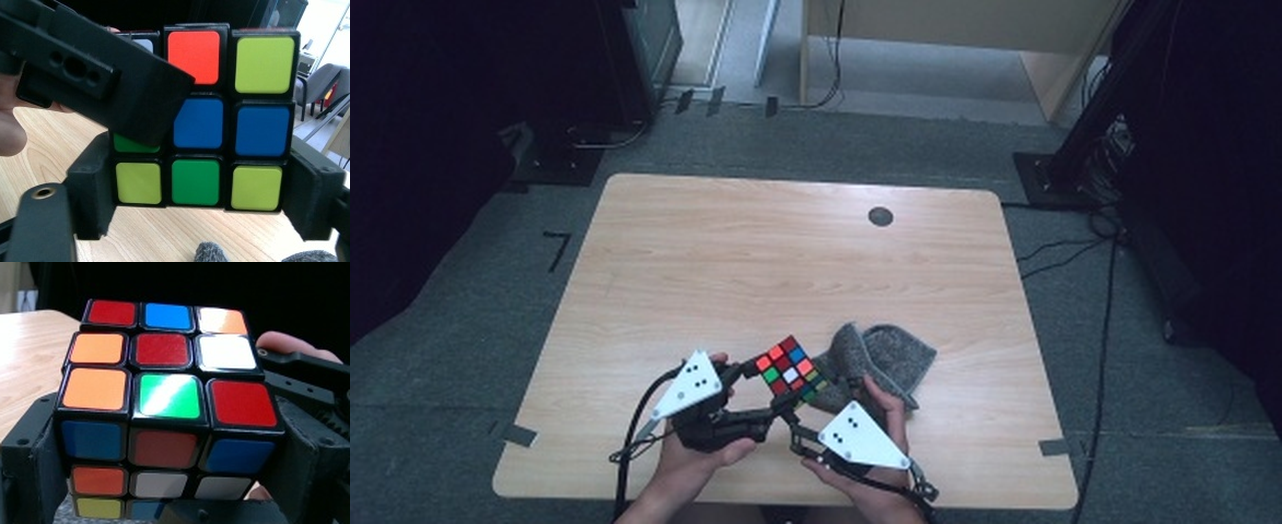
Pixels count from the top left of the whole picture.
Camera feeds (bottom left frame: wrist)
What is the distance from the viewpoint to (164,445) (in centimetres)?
8.2

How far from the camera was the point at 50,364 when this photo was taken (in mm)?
445

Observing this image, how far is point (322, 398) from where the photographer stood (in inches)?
6.11

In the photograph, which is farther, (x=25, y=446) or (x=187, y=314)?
(x=187, y=314)

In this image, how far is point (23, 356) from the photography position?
0.442m

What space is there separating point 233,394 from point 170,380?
0.018 meters

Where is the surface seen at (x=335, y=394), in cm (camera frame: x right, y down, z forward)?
(8.4, 0.1, 17.8)

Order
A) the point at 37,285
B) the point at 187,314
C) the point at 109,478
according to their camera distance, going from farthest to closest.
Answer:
the point at 37,285 → the point at 187,314 → the point at 109,478

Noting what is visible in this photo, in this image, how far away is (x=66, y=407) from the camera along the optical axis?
0.252 ft

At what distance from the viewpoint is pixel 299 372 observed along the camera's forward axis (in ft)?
0.572

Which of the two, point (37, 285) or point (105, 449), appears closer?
point (105, 449)

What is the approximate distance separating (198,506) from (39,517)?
5.2 centimetres

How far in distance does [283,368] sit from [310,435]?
0.330 ft

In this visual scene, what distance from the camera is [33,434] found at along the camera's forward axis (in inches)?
2.87

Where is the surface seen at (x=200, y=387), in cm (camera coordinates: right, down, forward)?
(0.7, -0.2, 8.8)

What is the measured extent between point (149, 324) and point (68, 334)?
0.503m

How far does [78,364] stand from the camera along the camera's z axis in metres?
0.088

